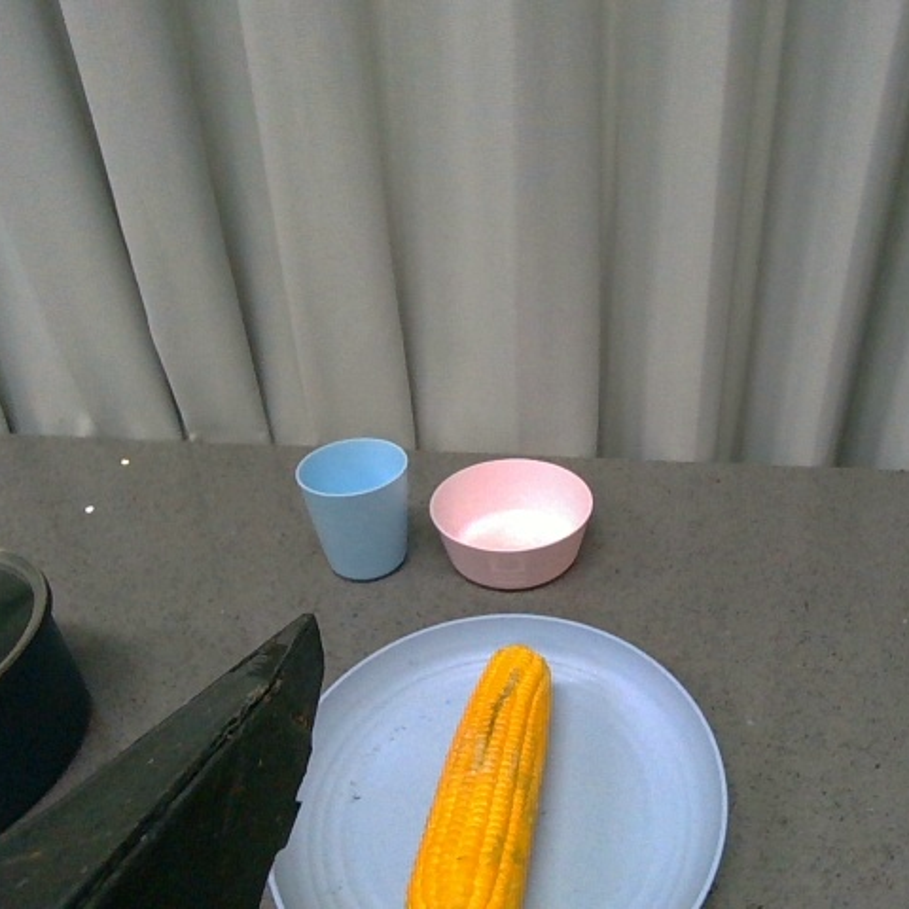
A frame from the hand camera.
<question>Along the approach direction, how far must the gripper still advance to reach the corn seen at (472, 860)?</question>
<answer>Still 11.2 centimeters.</answer>
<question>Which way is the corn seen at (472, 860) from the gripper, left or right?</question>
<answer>Going by the photo, left.</answer>
